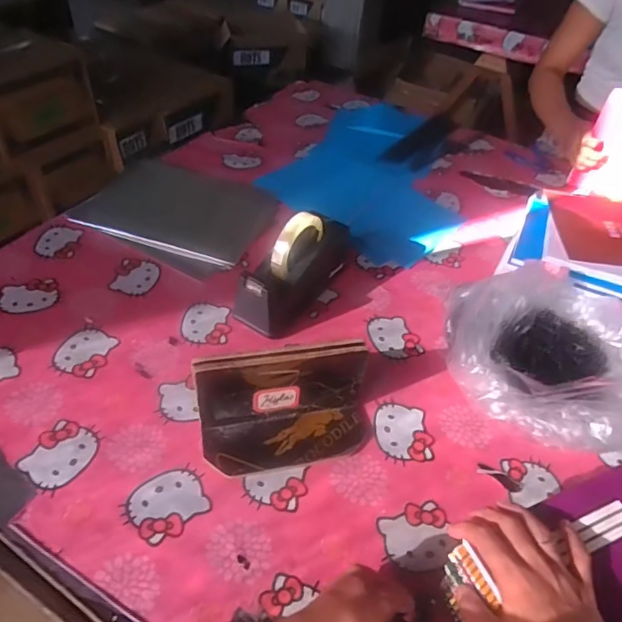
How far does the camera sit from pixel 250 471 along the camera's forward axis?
1.932ft

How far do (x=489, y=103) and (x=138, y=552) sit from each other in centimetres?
244.6

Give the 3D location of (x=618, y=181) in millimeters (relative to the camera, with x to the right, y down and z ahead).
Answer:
(642, -270, 1061)

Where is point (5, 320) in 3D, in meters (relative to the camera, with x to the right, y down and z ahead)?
(-0.443, 0.015, 0.738)

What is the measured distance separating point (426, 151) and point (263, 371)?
817 millimetres

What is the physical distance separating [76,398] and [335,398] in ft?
1.09

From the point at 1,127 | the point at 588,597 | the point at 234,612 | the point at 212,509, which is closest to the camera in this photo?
the point at 588,597

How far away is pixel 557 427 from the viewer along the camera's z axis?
61.7 centimetres

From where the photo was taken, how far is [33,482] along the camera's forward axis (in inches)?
22.09

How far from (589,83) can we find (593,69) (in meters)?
0.03

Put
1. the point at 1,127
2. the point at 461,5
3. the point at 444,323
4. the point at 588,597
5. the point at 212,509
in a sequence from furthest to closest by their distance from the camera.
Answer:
the point at 461,5 → the point at 1,127 → the point at 444,323 → the point at 212,509 → the point at 588,597

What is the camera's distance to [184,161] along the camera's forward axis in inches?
41.44

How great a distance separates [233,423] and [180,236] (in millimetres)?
472

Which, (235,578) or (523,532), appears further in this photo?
(235,578)

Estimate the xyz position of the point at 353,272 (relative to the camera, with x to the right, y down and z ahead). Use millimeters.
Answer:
(71, -66, 855)

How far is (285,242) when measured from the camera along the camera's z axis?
0.72 metres

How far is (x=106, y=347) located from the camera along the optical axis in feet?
2.33

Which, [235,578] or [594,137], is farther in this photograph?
[594,137]

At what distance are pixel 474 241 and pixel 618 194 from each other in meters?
0.38

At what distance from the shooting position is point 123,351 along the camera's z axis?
0.71 meters

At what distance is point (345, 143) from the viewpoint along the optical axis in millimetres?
1192

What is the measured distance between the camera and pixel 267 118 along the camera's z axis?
49.66 inches

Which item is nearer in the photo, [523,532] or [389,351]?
[523,532]
